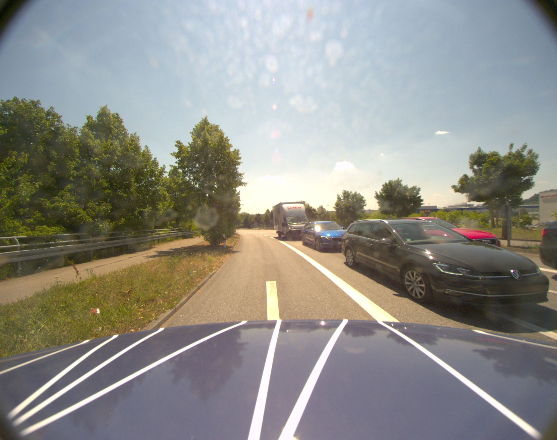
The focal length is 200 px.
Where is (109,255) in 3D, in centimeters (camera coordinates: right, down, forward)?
(-854, 166, 980)

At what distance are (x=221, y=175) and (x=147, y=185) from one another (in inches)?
187

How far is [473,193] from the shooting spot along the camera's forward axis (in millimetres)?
19614

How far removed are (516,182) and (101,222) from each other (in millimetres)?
31148

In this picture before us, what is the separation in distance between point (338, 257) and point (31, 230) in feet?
39.0

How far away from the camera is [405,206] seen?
32.8 meters

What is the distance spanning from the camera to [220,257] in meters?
8.78

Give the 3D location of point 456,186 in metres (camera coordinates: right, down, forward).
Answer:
(18.97, -3.77, 20.94)

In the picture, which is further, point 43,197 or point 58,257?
point 43,197

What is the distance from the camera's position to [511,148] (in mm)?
18767

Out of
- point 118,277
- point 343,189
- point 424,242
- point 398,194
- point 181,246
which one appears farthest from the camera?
point 343,189

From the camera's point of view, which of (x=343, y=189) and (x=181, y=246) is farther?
(x=343, y=189)

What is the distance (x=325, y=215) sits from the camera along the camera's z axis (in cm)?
6739

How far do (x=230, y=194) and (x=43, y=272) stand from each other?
28.7ft

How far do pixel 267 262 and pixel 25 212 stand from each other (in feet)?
29.0

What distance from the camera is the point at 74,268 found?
7.80m

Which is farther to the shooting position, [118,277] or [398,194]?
[398,194]

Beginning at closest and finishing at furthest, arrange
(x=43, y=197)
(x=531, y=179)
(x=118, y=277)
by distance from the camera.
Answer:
1. (x=118, y=277)
2. (x=43, y=197)
3. (x=531, y=179)

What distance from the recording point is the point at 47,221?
7.15m

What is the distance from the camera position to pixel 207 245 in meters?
14.5

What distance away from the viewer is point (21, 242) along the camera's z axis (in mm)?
6117

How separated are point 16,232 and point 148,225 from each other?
6338 mm

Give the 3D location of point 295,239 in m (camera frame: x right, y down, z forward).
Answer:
(1.36, 1.53, 16.98)
